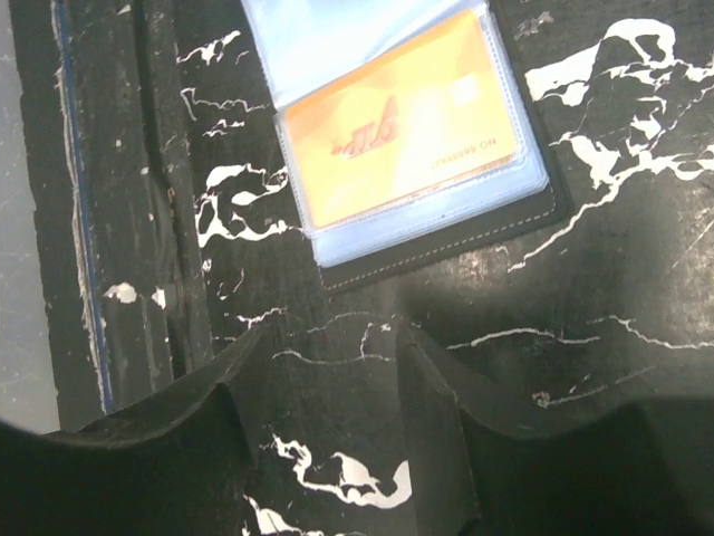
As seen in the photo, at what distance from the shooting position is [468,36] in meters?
0.173

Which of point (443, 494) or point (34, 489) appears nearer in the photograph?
point (34, 489)

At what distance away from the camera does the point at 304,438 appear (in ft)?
0.753

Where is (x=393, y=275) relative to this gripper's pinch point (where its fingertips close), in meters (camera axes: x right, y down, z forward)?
(0.022, -0.018, 0.053)

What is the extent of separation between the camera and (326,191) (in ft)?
0.661

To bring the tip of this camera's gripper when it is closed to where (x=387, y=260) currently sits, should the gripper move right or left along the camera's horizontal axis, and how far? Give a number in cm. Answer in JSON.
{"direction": "right", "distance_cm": 2.0}

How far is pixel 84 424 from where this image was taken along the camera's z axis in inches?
12.30

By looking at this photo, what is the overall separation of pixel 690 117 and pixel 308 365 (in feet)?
0.566

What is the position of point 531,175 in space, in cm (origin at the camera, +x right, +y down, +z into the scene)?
(5.9, -3.1, 16.6)

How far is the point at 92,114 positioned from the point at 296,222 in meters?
0.172

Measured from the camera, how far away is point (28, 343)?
1.119 feet

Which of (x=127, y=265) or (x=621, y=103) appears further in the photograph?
(x=127, y=265)

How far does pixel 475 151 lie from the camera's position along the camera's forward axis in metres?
0.173

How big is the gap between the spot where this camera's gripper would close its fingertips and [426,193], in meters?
0.068

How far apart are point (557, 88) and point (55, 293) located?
1.062 feet

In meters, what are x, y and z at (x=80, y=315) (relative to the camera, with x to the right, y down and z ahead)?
(-0.180, 0.031, 0.307)

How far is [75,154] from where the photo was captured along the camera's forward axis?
30.2cm

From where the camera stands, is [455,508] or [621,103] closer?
[455,508]

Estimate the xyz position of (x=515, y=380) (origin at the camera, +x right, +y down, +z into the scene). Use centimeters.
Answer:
(5.9, 4.2, 18.2)

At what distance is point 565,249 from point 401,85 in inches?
3.37

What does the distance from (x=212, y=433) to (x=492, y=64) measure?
150mm

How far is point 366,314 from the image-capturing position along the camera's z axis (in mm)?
210

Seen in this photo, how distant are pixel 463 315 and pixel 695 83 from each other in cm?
10.5

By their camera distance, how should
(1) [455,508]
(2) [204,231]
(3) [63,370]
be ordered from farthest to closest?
(3) [63,370] → (2) [204,231] → (1) [455,508]

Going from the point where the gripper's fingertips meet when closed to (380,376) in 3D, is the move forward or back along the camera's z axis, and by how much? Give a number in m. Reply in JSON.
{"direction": "forward", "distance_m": 0.060}

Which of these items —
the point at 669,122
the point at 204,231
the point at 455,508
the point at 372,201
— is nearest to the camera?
the point at 455,508

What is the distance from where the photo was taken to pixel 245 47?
233 millimetres
